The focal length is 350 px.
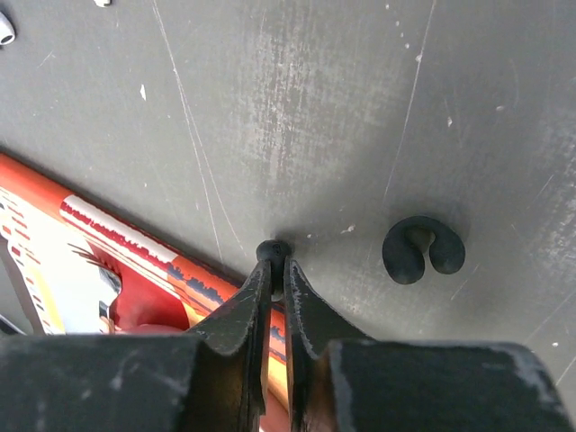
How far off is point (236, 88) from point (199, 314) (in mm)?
135

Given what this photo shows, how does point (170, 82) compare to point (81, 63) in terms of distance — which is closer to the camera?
point (170, 82)

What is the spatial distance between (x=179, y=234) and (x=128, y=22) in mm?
105

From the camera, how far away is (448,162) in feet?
0.363

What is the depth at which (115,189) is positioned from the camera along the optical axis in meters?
0.210

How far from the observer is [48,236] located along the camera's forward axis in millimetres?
284

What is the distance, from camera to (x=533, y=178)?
0.331 feet

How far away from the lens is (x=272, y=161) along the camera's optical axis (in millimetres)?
144

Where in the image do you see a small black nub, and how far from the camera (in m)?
(274, 249), 0.152 m

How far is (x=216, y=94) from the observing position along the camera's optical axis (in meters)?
0.143

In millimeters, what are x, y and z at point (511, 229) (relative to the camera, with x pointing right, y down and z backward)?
(70, 3, -110)

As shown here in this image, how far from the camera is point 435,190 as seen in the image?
117 millimetres

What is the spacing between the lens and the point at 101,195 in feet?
0.726

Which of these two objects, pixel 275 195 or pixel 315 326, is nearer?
pixel 315 326

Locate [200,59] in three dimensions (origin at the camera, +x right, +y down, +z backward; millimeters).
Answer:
(-35, -63, -140)

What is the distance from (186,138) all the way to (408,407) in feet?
0.504
